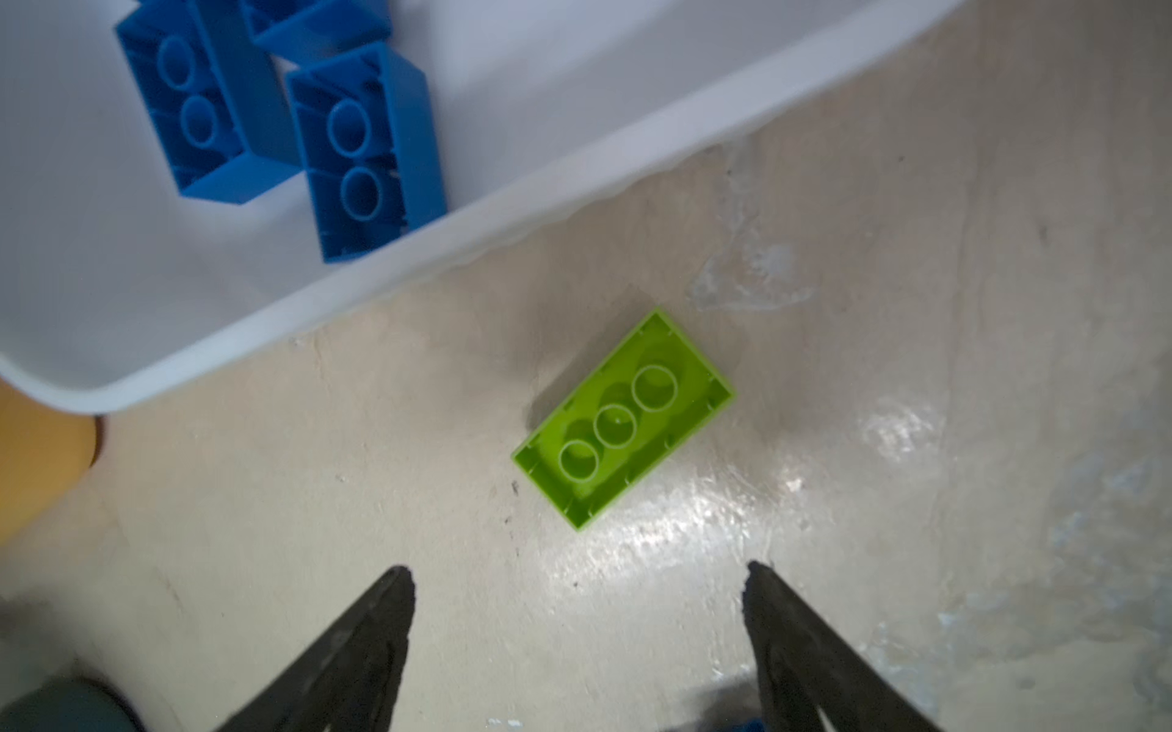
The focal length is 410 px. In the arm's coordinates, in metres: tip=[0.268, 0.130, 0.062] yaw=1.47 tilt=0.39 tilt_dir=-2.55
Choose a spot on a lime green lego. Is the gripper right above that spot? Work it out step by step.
Lime green lego: pixel (624, 418)
Spot straight below the gripper: (611, 514)
Gap right in the picture ≈ 0.003 m
Gap up in the picture ≈ 0.028 m
Picture right, in the arm's axes = (cos(yaw), sin(yaw)) = (cos(1.47), sin(1.47)) = (0.101, 0.995)
Picture up, in the arm's axes = (-sin(yaw), cos(yaw)) = (-0.995, 0.101)
Move = gap right · picture right + gap up · picture up = 0.003 · (0.101, 0.995) + 0.028 · (-0.995, 0.101) = (-0.028, 0.006) m
New position = tip + move = (0.268, 0.130) + (-0.028, 0.006) = (0.240, 0.136) m
Length of the move = √((-0.028)² + 0.006²) = 0.029 m
Lined up (within 0.02 m)? 0.029 ≥ 0.02, so no
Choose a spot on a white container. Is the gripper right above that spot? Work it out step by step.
White container: pixel (445, 252)
Spot straight below the gripper: (611, 514)
Gap right in the picture ≈ -0.018 m
Gap up in the picture ≈ 0.071 m
Picture right, in the arm's axes = (cos(yaw), sin(yaw)) = (cos(1.47), sin(1.47)) = (0.101, 0.995)
Picture up, in the arm's axes = (-sin(yaw), cos(yaw)) = (-0.995, 0.101)
Move = gap right · picture right + gap up · picture up = -0.018 · (0.101, 0.995) + 0.071 · (-0.995, 0.101) = (-0.072, -0.011) m
New position = tip + move = (0.268, 0.130) + (-0.072, -0.011) = (0.196, 0.119) m
Length of the move = √((-0.072)² + (-0.011)²) = 0.073 m
Lined up (within 0.02 m)? 0.073 ≥ 0.02, so no
